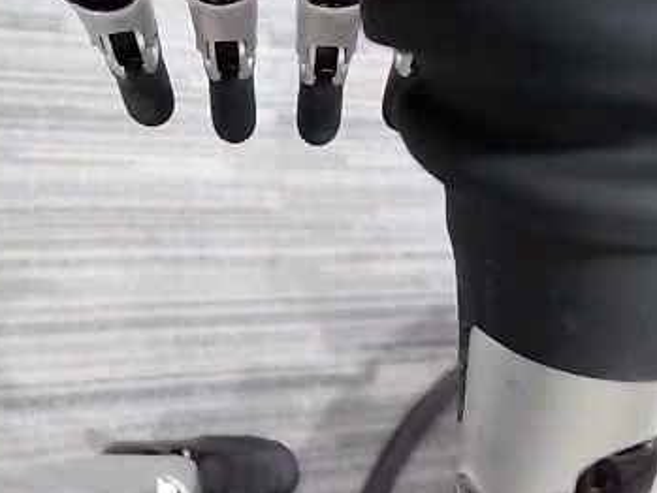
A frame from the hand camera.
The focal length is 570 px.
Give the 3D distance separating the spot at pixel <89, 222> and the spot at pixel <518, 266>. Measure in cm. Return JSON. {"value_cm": 55.7}
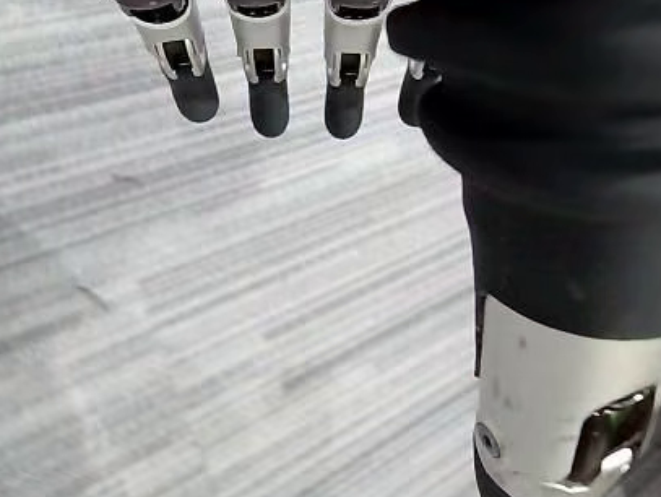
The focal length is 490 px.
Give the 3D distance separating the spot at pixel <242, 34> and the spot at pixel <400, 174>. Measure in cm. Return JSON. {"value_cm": 56.5}
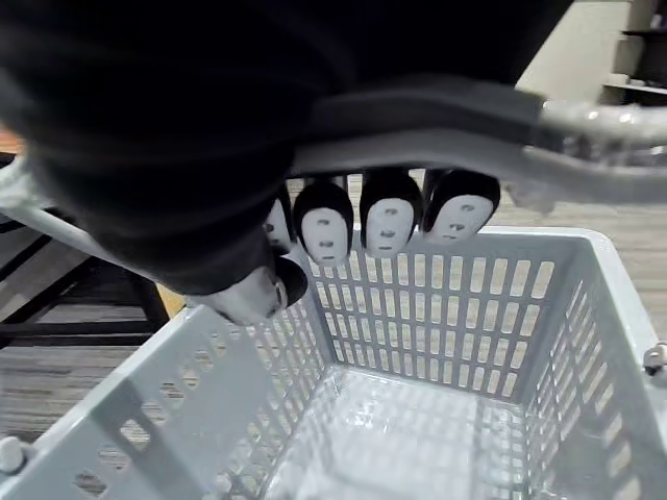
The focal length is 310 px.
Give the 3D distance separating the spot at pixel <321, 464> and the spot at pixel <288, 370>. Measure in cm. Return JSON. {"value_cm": 9.5}
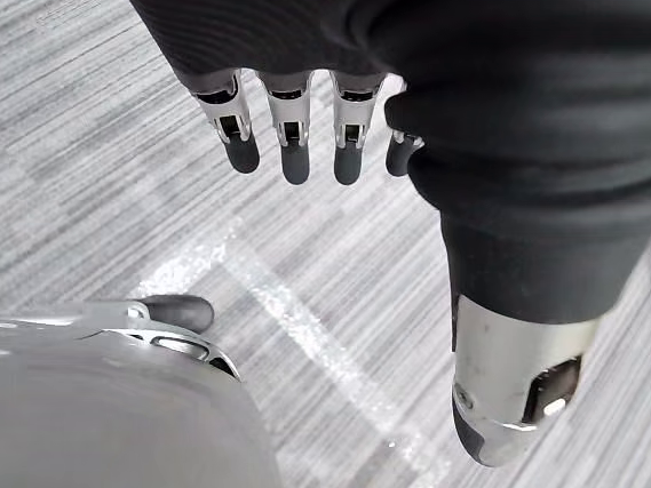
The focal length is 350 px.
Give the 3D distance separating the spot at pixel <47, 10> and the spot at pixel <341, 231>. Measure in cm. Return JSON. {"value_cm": 56.7}
